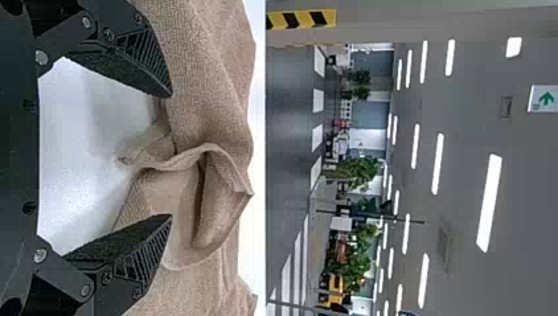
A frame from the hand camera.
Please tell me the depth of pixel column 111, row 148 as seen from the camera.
23.5cm
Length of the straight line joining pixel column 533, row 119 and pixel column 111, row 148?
377.1cm
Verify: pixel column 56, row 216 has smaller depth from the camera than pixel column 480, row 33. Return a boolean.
true
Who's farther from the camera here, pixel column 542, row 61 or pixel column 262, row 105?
pixel column 542, row 61
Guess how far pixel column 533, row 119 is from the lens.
284.6cm
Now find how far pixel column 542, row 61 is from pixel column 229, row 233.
371.2cm
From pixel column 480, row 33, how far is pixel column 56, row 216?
275.3cm
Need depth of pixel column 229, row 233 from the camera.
32.7cm
